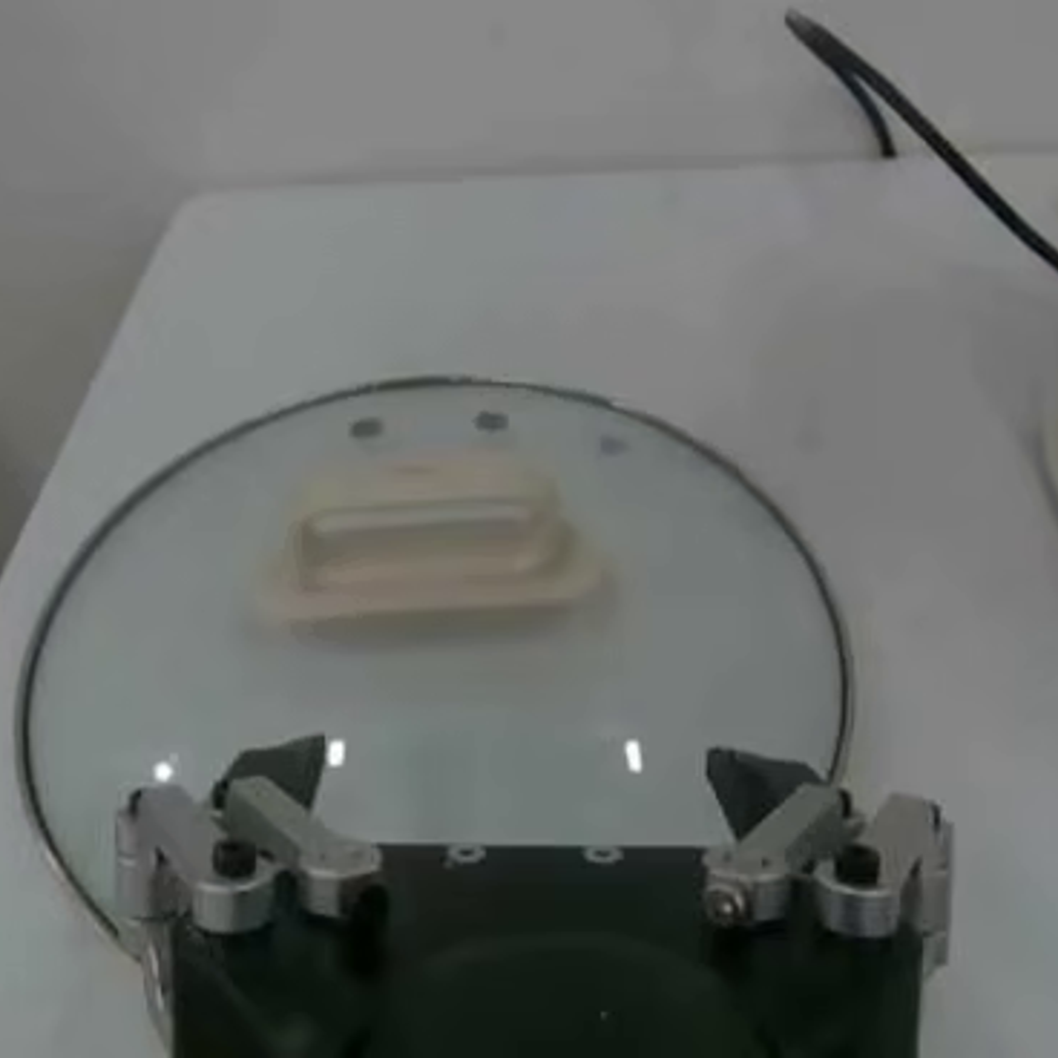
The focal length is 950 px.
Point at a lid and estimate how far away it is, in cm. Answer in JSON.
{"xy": [524, 714], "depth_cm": 30.7}
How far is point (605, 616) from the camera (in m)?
0.34
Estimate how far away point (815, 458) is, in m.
0.40
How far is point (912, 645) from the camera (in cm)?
32.8
